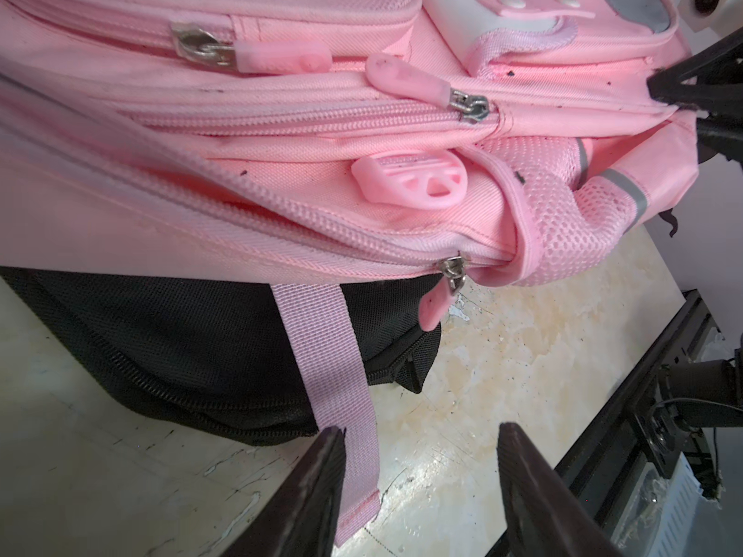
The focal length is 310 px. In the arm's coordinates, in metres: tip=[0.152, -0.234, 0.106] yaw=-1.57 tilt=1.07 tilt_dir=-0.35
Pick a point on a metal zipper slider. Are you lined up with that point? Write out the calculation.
Metal zipper slider: pixel (279, 56)
Spot straight below the gripper: (355, 447)
Error right in the picture: about -0.065 m
Error up in the picture: about 0.098 m
Picture right, in the arm's axes = (cos(yaw), sin(yaw)) = (cos(-1.57), sin(-1.57)) = (0.001, -1.000)
Picture up, in the arm's axes = (-sin(yaw), cos(yaw)) = (1.000, 0.001)
Move = error right * picture right + error up * picture up = -0.065 * (0.001, -1.000) + 0.098 * (1.000, 0.001) = (0.098, 0.065) m
New position = tip + move = (0.152, -0.234) + (0.098, 0.065) = (0.250, -0.169) m
Length of the move = sqrt(0.098^2 + 0.065^2) = 0.118 m
Lined up (within 0.02 m)? 0.118 >= 0.02, so no
